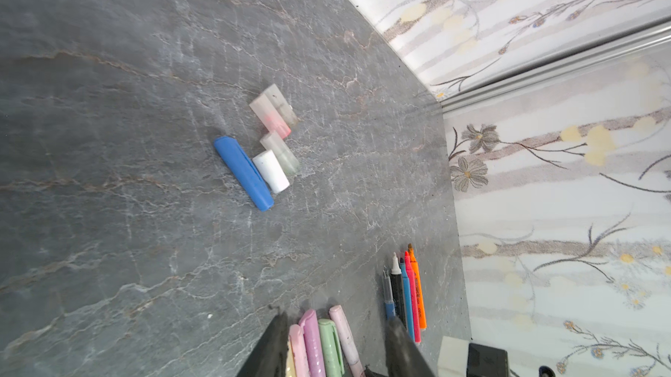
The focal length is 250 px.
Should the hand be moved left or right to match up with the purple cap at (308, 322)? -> Left
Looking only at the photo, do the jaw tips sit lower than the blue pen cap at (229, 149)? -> Yes
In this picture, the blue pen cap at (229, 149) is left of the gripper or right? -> Left
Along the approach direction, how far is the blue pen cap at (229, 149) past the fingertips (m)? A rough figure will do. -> About 0.10 m
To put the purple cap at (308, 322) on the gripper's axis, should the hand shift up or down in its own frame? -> Down
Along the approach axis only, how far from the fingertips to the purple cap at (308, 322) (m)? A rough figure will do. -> About 0.07 m
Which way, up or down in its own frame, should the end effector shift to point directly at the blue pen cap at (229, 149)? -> Up
